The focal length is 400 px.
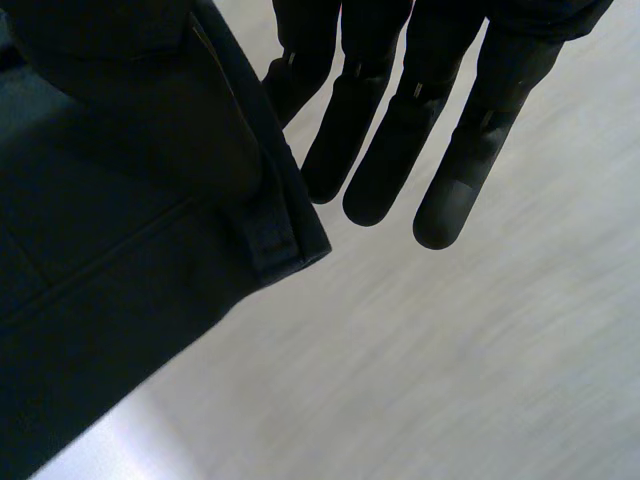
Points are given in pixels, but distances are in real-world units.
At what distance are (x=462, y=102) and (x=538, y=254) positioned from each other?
242 millimetres

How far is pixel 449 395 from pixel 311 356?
0.19 meters

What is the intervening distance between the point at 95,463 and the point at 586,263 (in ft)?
2.24

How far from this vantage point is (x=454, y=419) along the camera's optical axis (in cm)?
52.6

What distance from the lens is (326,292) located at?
0.55 m

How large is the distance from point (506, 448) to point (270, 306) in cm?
36.9

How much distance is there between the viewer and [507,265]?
545mm

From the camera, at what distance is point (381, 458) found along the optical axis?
1.716ft

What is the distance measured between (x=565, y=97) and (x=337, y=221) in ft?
1.25

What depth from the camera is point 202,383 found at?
1.762 ft

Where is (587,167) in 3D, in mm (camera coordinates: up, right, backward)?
(99, 387, -557)

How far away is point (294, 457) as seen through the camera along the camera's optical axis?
1.724 feet

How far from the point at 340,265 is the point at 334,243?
0.104 ft

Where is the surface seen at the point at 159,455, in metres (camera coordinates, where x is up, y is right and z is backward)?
(-0.296, -0.213, -0.529)

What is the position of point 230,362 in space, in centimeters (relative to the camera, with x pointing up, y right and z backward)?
(-17.2, -11.8, -53.9)

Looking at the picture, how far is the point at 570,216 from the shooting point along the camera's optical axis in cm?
55.0

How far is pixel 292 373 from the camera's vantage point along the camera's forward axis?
0.54m

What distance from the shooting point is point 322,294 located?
0.55m
